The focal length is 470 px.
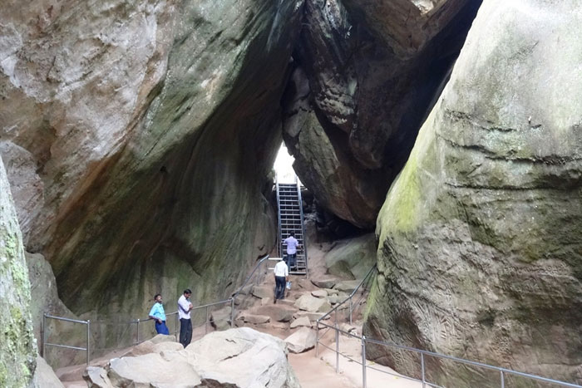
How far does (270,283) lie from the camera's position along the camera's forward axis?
15.6 metres

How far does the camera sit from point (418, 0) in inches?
392

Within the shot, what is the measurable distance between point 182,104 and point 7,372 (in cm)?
750

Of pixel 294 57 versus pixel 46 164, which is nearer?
pixel 46 164

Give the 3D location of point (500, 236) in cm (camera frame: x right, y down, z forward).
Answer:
(293, 59, 661)

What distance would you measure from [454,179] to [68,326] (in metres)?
7.09

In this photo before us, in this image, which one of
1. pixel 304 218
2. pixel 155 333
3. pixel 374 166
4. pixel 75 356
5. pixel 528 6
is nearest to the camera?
pixel 528 6

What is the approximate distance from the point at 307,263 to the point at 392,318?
29.9ft

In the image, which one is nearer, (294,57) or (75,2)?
(75,2)

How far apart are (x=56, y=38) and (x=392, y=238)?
638cm

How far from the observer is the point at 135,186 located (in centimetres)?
966

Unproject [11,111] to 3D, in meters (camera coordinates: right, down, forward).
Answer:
(-3.98, -1.17, 6.73)

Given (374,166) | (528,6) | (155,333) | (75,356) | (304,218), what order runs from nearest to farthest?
(528,6) → (75,356) → (155,333) → (374,166) → (304,218)

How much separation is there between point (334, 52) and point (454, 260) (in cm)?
885

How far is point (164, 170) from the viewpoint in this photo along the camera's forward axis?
1062 cm

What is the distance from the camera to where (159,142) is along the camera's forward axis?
9555 millimetres

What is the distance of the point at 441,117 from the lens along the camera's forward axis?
25.3 ft

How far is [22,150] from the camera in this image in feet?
23.1

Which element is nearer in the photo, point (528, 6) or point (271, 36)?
point (528, 6)

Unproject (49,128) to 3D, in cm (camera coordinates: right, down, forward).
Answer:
(-373, -101, 730)

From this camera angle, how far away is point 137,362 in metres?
6.50

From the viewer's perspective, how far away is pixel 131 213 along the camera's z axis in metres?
10.2

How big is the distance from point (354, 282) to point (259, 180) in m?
5.95
